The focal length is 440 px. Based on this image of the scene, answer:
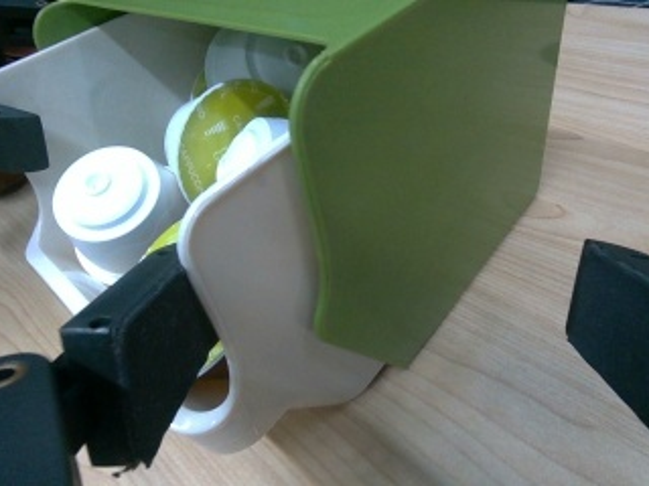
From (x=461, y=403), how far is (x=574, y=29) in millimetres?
324

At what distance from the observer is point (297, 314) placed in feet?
0.346

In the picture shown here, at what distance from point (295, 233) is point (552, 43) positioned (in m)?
0.132

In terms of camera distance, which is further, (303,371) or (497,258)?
(497,258)

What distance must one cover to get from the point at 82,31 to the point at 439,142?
141 millimetres

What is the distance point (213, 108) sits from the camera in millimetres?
157

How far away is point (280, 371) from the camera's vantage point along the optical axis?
10.9 cm

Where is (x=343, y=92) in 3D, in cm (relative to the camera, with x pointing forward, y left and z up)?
(8.7, -0.4, 3.0)

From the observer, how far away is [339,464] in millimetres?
154

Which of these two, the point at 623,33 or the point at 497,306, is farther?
the point at 623,33

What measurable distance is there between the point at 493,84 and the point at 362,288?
77mm

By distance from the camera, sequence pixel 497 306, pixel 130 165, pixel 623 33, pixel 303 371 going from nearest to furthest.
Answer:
pixel 303 371 → pixel 130 165 → pixel 497 306 → pixel 623 33

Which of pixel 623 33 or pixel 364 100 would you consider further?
pixel 623 33

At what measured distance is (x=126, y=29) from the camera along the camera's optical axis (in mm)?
177

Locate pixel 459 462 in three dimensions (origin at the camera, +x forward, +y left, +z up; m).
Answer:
(0.145, -0.045, -0.074)

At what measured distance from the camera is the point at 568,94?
276 mm

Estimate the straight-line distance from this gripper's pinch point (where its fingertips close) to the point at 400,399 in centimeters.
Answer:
7.6

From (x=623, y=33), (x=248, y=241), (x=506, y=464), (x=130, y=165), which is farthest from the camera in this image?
(x=623, y=33)

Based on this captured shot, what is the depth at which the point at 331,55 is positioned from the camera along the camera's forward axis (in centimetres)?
8.2

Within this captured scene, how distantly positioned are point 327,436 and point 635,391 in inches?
4.40

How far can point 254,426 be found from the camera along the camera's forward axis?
0.377 feet

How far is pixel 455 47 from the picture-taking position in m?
0.111

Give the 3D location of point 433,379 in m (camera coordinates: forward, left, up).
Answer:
(0.167, -0.042, -0.053)

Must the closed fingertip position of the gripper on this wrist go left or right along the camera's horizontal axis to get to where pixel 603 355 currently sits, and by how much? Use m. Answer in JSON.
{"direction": "right", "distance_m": 0.039}

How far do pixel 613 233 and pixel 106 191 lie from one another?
212mm

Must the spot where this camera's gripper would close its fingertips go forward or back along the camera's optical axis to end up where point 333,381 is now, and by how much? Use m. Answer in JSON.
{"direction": "forward", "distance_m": 0.037}

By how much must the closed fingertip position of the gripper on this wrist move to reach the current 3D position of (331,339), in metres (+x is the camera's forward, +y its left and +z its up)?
(0.000, 0.013, -0.018)
